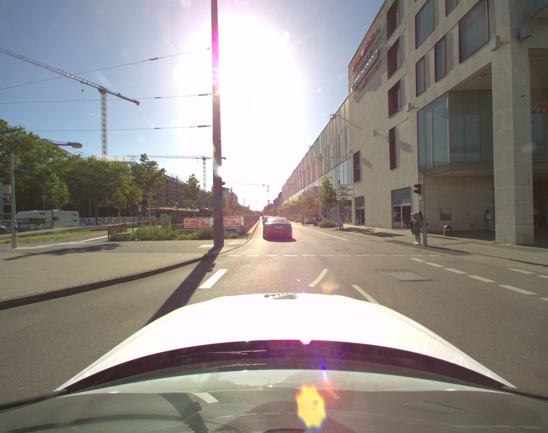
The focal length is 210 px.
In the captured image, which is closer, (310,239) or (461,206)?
(310,239)

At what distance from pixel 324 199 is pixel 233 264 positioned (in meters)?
20.2

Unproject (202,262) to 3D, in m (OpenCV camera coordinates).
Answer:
(-2.43, 1.53, 6.65)

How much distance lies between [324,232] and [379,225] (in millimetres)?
5950

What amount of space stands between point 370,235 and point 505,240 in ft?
22.5

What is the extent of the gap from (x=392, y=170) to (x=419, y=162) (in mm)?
3221

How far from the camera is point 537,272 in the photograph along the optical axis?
18.1 feet

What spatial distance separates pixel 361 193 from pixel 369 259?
1899cm

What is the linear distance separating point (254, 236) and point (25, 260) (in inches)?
415

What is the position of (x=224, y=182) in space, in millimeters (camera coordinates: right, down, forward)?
(-2725, -1646, 10421)

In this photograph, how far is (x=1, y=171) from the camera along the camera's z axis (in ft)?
132

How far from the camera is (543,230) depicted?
47.8 ft

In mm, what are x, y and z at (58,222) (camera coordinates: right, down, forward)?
(-30268, 1013, 28332)

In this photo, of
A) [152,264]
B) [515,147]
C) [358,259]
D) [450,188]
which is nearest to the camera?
[152,264]

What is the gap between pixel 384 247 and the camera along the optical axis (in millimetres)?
9894

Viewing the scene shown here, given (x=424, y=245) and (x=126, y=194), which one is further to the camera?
(x=126, y=194)

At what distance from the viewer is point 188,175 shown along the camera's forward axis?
25.1 metres

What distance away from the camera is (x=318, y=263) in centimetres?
634

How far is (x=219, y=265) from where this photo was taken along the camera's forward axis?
6.26 meters

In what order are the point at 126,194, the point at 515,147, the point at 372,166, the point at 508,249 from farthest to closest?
the point at 126,194, the point at 372,166, the point at 515,147, the point at 508,249

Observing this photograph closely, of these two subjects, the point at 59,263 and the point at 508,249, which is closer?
the point at 59,263

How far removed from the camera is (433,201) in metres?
15.5

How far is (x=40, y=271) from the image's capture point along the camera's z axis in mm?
5251
